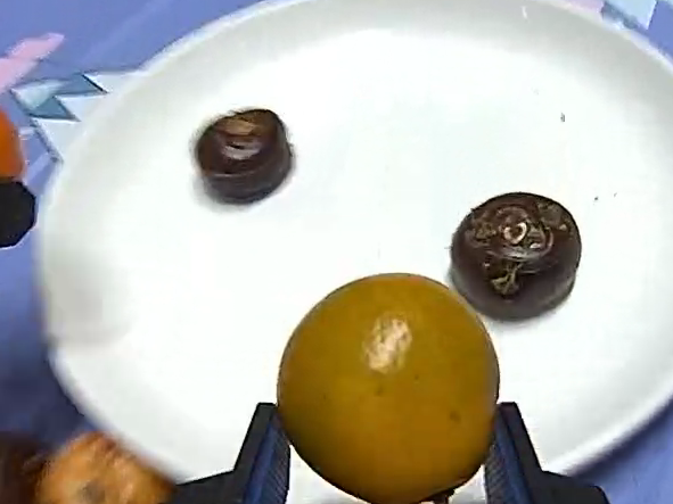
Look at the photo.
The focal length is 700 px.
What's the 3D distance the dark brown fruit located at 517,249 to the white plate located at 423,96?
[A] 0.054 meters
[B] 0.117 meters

[B] 0.117 meters

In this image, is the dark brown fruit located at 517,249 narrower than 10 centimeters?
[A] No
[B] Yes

[B] Yes

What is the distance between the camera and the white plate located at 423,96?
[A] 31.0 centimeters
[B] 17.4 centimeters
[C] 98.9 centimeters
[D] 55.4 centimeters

[A] 31.0 centimeters

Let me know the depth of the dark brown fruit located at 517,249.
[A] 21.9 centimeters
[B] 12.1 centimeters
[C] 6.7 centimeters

[A] 21.9 centimeters

